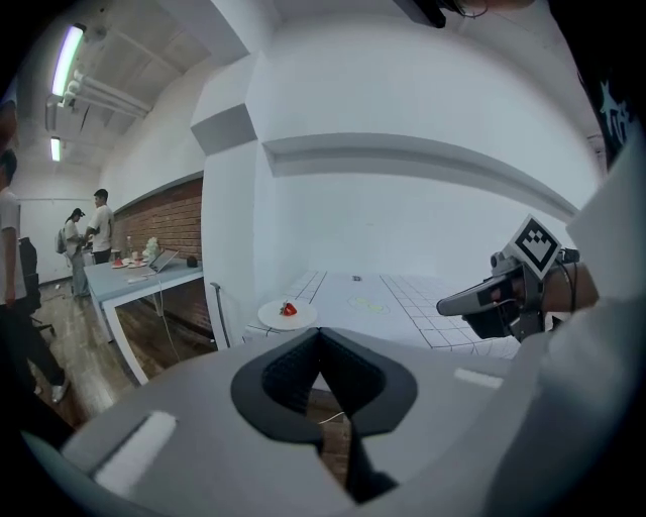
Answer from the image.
Of the two, the surface at (x=445, y=307) and the surface at (x=309, y=312), the farther is the surface at (x=309, y=312).
The camera sees the white table at pixel (x=403, y=304) at a depth of 47 centimetres.
From the lens, the surface at (x=237, y=305) is about 82 centimetres away.
Comparing the small red strawberry at pixel (x=289, y=308) with the surface at (x=266, y=330), the object at greater depth is the small red strawberry at pixel (x=289, y=308).
The surface at (x=369, y=228) lies at roughly 82 centimetres from the camera.
As far as I can tell, the surface at (x=259, y=329) is 32 centimetres from the camera.
